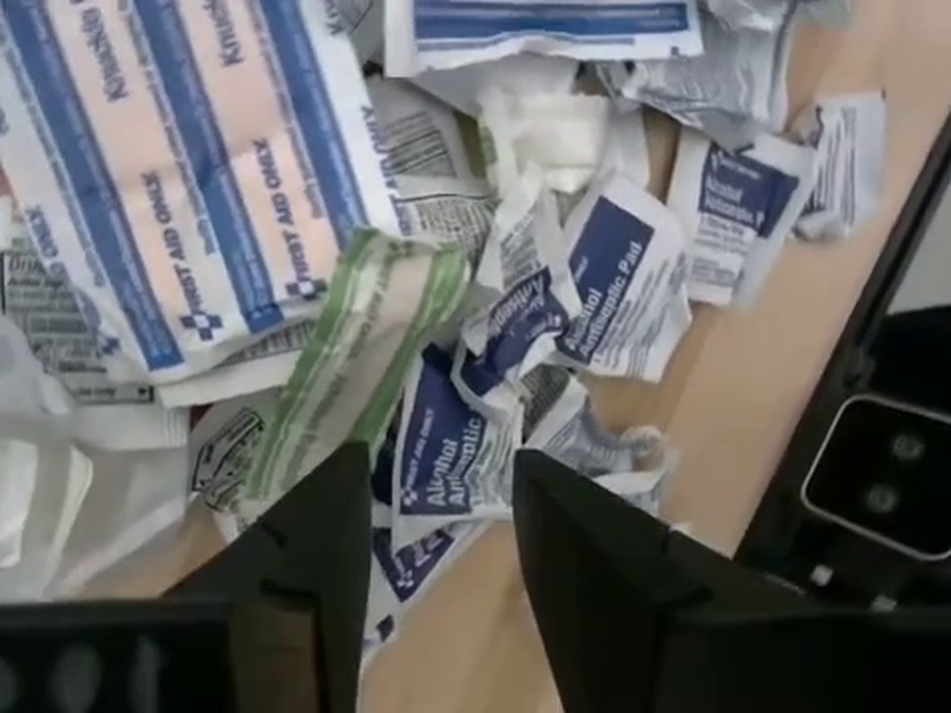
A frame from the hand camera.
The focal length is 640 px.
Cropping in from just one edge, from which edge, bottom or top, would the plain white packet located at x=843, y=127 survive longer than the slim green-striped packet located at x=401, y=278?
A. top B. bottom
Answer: B. bottom
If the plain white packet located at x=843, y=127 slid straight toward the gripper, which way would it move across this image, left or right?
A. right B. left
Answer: B. left
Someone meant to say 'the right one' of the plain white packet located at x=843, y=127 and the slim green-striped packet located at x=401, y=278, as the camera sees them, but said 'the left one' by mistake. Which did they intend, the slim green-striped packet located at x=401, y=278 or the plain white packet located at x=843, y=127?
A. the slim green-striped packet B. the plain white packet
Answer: B. the plain white packet
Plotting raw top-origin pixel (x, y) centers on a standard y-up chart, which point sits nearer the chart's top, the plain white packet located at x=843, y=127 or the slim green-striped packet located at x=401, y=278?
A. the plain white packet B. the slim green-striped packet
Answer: B. the slim green-striped packet
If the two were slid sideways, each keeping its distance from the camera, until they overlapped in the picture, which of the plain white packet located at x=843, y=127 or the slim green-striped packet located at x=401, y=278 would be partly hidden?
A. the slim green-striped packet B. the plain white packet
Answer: B. the plain white packet
